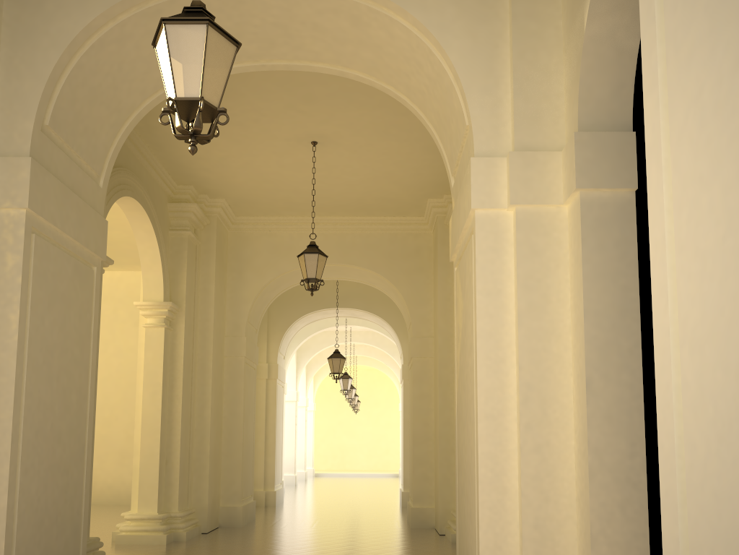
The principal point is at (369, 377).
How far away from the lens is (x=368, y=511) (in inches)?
647

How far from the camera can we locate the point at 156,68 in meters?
6.17

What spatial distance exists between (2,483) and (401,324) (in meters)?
14.0

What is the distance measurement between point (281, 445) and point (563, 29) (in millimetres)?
15190

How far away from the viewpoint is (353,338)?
27.3 meters

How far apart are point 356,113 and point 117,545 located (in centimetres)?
796

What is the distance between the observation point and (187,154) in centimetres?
1072

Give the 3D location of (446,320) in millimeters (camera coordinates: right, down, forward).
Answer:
(1526, -1150, 12550)

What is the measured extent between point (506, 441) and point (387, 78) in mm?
3903

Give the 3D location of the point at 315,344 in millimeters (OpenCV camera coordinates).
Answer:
(-2320, -1470, 27268)

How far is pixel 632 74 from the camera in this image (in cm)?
464

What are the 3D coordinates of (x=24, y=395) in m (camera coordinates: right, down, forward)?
(-2.76, 0.14, 5.07)

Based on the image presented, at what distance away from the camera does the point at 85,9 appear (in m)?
5.25

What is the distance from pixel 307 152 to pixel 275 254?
11.4 ft

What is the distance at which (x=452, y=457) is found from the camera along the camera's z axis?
12260mm

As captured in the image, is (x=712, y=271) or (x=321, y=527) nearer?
(x=712, y=271)

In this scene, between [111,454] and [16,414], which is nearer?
[16,414]

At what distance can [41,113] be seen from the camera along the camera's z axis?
5.23 m

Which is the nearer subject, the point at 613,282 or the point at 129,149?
the point at 613,282

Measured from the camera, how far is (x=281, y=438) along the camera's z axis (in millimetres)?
18842

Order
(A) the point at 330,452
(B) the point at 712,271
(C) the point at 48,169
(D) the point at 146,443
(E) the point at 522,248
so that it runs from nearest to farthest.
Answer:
(B) the point at 712,271 < (E) the point at 522,248 < (C) the point at 48,169 < (D) the point at 146,443 < (A) the point at 330,452

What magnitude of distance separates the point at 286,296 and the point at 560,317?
46.2 feet

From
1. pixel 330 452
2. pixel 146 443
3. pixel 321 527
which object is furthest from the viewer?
pixel 330 452
